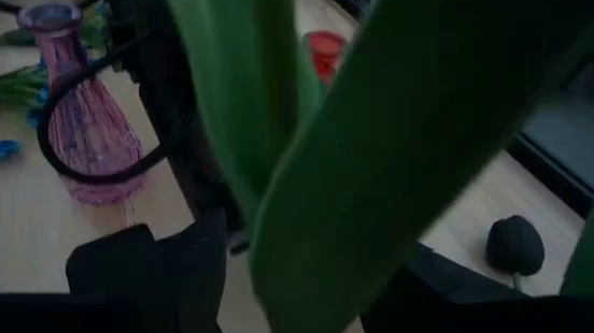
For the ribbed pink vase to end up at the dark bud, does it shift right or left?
right
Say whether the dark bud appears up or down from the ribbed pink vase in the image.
down
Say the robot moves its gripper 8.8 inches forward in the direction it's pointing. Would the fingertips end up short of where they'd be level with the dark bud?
no
